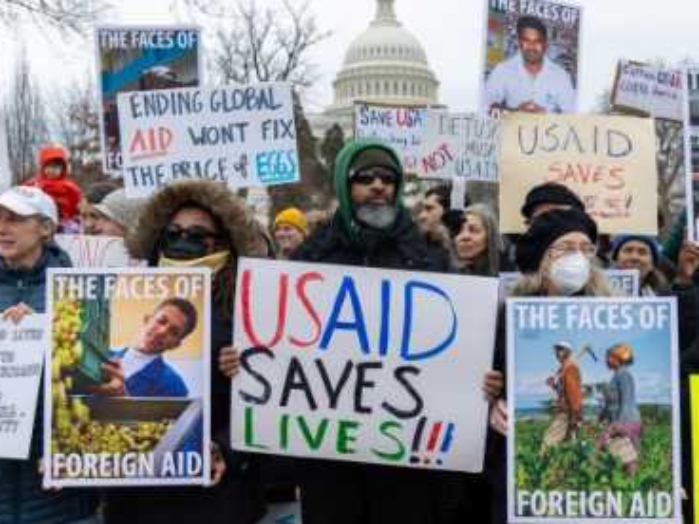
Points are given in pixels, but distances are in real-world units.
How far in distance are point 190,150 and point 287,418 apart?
269 centimetres

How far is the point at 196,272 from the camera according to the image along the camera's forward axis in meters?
3.78

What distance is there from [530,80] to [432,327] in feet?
12.4

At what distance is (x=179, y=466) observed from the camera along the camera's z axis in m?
3.73

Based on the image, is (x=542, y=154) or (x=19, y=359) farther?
(x=542, y=154)

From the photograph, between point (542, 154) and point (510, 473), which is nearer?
point (510, 473)

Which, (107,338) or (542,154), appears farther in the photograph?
(542,154)

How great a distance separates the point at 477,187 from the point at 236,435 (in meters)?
31.2

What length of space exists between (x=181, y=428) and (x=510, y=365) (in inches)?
52.2

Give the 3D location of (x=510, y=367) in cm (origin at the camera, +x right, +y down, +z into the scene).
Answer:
(60, 39, 344)

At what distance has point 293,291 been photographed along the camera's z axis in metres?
3.77

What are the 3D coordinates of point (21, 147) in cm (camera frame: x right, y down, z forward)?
(-1188, -417, 3474)

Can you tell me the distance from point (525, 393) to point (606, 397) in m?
0.30

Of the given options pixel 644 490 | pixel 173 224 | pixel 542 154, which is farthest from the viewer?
pixel 542 154

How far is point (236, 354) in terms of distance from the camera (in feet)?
12.5

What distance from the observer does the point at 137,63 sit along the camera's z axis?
20.5ft

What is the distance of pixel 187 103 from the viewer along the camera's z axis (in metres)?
5.98

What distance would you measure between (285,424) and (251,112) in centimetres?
275

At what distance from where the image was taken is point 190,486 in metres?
3.94

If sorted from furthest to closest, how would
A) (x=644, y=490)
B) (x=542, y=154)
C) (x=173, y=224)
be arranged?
(x=542, y=154)
(x=173, y=224)
(x=644, y=490)

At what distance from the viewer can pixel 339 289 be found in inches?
148

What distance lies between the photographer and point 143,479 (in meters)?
3.71

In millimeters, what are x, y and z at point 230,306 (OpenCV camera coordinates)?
(-503, 190, 4004)
